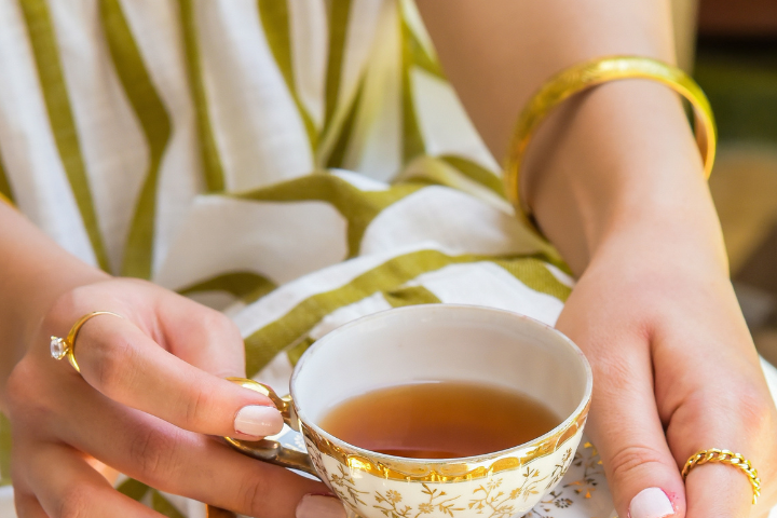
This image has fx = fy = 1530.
The distance between the lens and the spot at pixel column 460, row 275 is 54.5 centimetres.
Measured from the camera, the farther of the gold ring at column 728, row 461 and the spot at pixel column 287, row 309 is the spot at pixel column 287, row 309.
The gold bangle bracelet at column 594, row 79 lies at roughly 55.9 centimetres from the camera.
Between the teacup at column 426, row 486 and the spot at pixel column 226, row 157, the one that comes first in depth is the teacup at column 426, row 486.
From where the picture was taken, the spot at pixel column 16, row 307 is about 50.5 centimetres away.
distance from the gold ring at column 728, row 461 to the spot at pixel column 460, row 275 is roughly 14.7 centimetres
The distance of the spot at pixel column 226, row 157 from the gold bangle bracelet at column 594, row 79 is about 16.0 centimetres.
